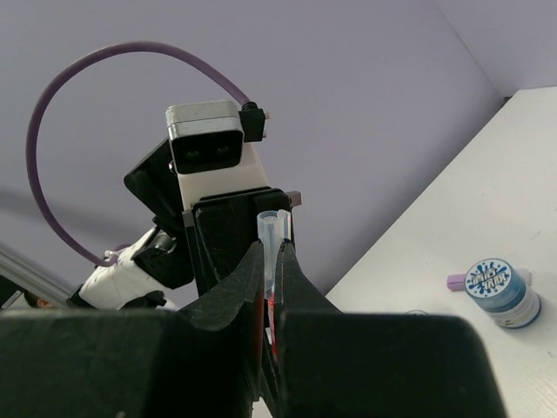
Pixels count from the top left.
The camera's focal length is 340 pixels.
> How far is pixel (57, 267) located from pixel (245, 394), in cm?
About 81.6 centimetres.
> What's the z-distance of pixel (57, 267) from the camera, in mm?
About 723 millimetres.
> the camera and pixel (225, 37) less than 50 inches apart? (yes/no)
Yes.
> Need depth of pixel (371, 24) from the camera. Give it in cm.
About 73.9 centimetres.
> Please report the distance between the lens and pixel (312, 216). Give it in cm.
About 81.1 centimetres.
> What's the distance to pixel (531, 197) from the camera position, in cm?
About 55.5 centimetres.
